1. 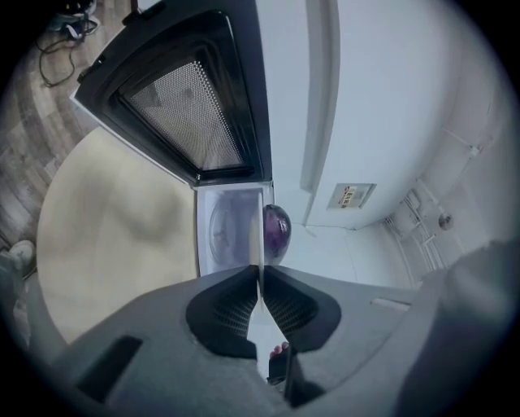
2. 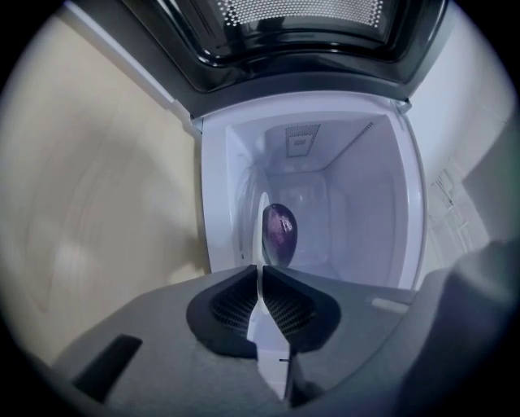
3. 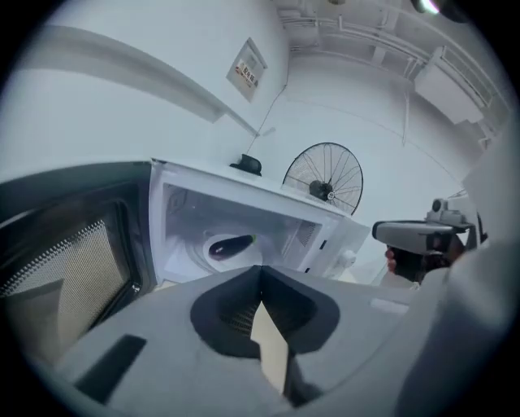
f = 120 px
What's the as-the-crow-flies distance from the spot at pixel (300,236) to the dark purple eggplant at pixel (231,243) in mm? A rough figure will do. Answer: ~166 millimeters
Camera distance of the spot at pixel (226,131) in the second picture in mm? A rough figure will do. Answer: ~115 millimeters
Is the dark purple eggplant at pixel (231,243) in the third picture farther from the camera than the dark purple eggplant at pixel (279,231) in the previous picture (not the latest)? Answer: yep
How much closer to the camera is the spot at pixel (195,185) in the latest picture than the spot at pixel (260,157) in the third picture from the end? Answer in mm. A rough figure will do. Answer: 65 millimeters
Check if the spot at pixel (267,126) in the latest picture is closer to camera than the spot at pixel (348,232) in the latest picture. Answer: nope
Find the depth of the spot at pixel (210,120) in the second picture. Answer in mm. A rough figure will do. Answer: ~115 millimeters
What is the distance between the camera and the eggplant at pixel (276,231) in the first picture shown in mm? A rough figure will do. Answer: ~131 millimeters
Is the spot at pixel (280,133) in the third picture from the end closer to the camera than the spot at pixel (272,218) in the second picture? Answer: nope
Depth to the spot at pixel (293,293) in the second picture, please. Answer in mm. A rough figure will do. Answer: ~71 millimeters
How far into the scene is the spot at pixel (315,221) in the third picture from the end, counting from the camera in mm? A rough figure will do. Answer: ~1744 millimeters
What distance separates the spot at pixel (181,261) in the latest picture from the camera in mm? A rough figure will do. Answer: ~232 millimeters
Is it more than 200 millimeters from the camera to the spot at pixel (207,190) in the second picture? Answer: nope
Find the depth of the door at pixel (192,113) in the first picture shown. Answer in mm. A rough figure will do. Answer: ~130 millimeters
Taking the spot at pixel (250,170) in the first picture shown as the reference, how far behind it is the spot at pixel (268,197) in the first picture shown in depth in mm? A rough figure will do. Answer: ~55 millimeters
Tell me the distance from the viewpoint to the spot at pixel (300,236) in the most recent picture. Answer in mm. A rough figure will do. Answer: ~281 millimeters
